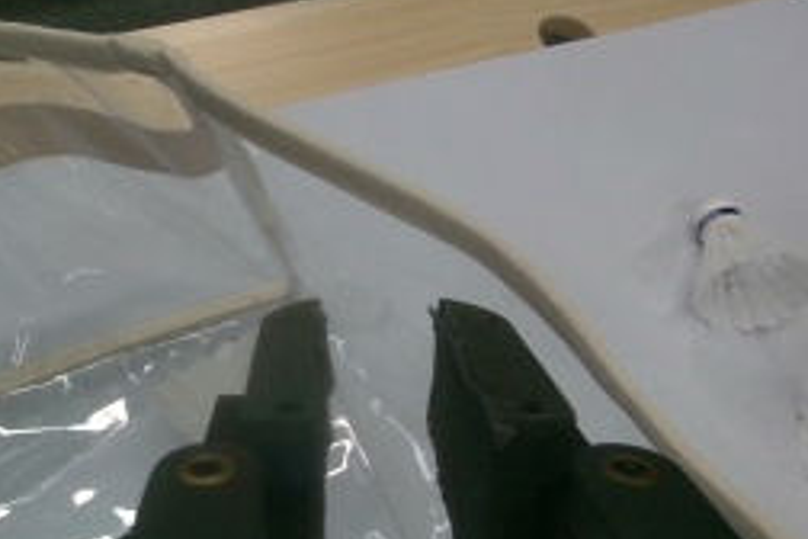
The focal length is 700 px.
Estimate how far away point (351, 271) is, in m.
0.38
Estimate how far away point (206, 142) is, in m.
0.21
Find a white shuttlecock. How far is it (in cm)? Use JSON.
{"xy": [758, 287], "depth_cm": 40.9}
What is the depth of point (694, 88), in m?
0.49
